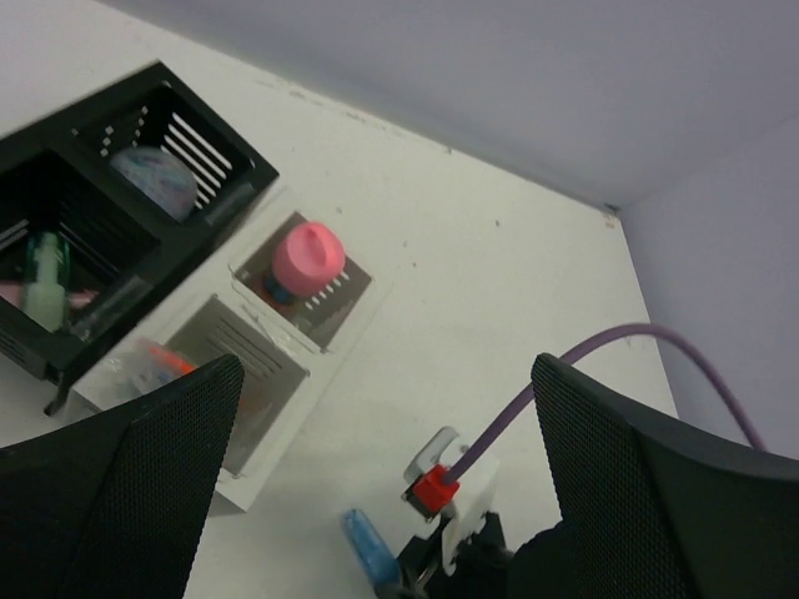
1. how far is the bottle at (x=306, y=253) off the gripper centerline, left or right? (Unit: millimeters) No need to be exact. Just the number. Count left as positive.
55
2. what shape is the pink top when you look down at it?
roughly round
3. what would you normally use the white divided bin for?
it's for storing and sorting small items.
4. What distance lies between the black box at (x=187, y=243) and the tips of the gripper? (Unit: millimeters) No need to be exact. Just the number.
195
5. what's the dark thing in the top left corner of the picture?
a black plastic bin with compartments
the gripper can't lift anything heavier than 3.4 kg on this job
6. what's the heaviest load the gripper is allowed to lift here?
3.4 kg
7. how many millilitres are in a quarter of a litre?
250 millilitres
